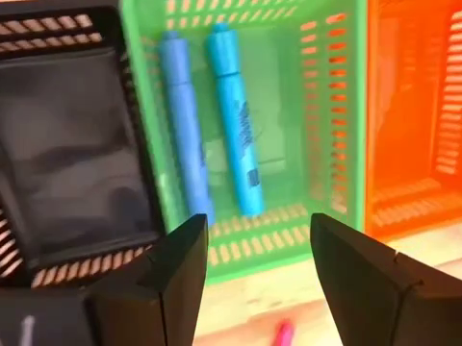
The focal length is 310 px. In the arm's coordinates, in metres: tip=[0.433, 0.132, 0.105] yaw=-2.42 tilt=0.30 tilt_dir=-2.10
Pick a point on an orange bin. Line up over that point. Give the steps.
Orange bin: at (452, 52)
Going straight down, the gripper lands at: (207, 169)
Offset right in the image: about 0.180 m
Offset up in the image: about 0.076 m
Image right, in the arm's axes = (cos(yaw), sin(yaw)) = (cos(-2.42), sin(-2.42)) = (-0.751, -0.661)
Image up, in the arm's axes = (-sin(yaw), cos(yaw)) = (0.661, -0.751)
Move = offset right * image right + offset up * image up = 0.180 * (-0.751, -0.661) + 0.076 * (0.661, -0.751) = (-0.085, -0.176) m
New position = tip + move = (0.433, 0.132) + (-0.085, -0.176) = (0.348, -0.044) m
Distance to move = sqrt((-0.085)^2 + (-0.176)^2) = 0.195 m
Lined up before moving (within 0.02 m)? 0.195 >= 0.02, so no
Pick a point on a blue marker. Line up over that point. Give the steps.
Blue marker: at (223, 49)
Going straight down, the gripper lands at: (207, 169)
Offset right in the image: about 0.010 m
Offset up in the image: about 0.071 m
Image right, in the arm's axes = (cos(yaw), sin(yaw)) = (cos(-2.42), sin(-2.42)) = (-0.751, -0.661)
Image up, in the arm's axes = (-sin(yaw), cos(yaw)) = (0.661, -0.751)
Move = offset right * image right + offset up * image up = 0.010 * (-0.751, -0.661) + 0.071 * (0.661, -0.751) = (0.039, -0.060) m
New position = tip + move = (0.433, 0.132) + (0.039, -0.060) = (0.472, 0.072) m
Distance to move = sqrt(0.039^2 + (-0.060)^2) = 0.072 m
Lined up before moving (within 0.02 m)? 0.072 >= 0.02, so no
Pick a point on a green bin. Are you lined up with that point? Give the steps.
Green bin: at (302, 35)
Going straight down, the gripper lands at: (207, 169)
Offset right in the image: about 0.062 m
Offset up in the image: about 0.083 m
Image right, in the arm's axes = (cos(yaw), sin(yaw)) = (cos(-2.42), sin(-2.42)) = (-0.751, -0.661)
Image up, in the arm's axes = (-sin(yaw), cos(yaw)) = (0.661, -0.751)
Move = offset right * image right + offset up * image up = 0.062 * (-0.751, -0.661) + 0.083 * (0.661, -0.751) = (0.008, -0.103) m
New position = tip + move = (0.433, 0.132) + (0.008, -0.103) = (0.441, 0.029) m
Distance to move = sqrt(0.008^2 + (-0.103)^2) = 0.103 m
Lined up (within 0.02 m)? 0.103 >= 0.02, so no
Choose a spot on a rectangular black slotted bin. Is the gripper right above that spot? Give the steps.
Rectangular black slotted bin: at (41, 210)
Going straight down, the gripper lands at: (207, 169)
Offset right in the image: about -0.103 m
Offset up in the image: about -0.024 m
Image right, in the arm's axes = (cos(yaw), sin(yaw)) = (cos(-2.42), sin(-2.42)) = (-0.751, -0.661)
Image up, in the arm's axes = (-sin(yaw), cos(yaw)) = (0.661, -0.751)
Move = offset right * image right + offset up * image up = -0.103 * (-0.751, -0.661) + (-0.024) * (0.661, -0.751) = (0.061, 0.086) m
New position = tip + move = (0.433, 0.132) + (0.061, 0.086) = (0.494, 0.218) m
Distance to move = sqrt(0.061^2 + 0.086^2) = 0.105 m
Lined up (within 0.02 m)? 0.105 >= 0.02, so no
